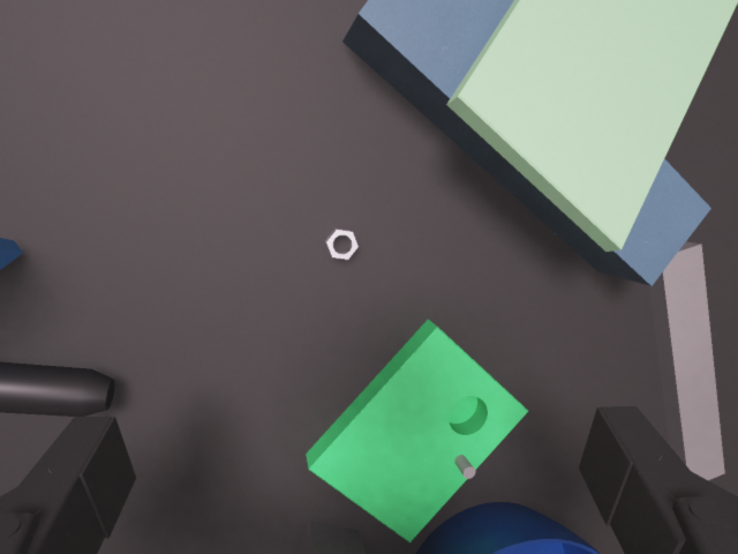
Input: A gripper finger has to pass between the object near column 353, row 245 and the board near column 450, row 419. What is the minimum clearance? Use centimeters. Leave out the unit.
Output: 4
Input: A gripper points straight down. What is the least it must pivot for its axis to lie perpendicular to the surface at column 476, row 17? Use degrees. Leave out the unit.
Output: 0
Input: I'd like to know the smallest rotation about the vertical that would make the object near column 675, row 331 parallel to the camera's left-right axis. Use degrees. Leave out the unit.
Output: 75
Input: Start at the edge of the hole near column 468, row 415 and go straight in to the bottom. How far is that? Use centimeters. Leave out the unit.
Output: 1
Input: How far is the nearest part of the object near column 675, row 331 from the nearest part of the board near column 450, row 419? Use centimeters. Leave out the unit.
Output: 7
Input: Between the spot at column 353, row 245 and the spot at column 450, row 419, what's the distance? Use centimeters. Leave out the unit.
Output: 8
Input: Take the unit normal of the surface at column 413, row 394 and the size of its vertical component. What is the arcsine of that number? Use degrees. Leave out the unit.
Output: 90
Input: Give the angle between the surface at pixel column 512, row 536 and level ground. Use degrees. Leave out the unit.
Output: 84
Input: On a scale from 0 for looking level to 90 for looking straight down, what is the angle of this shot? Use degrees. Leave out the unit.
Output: 74
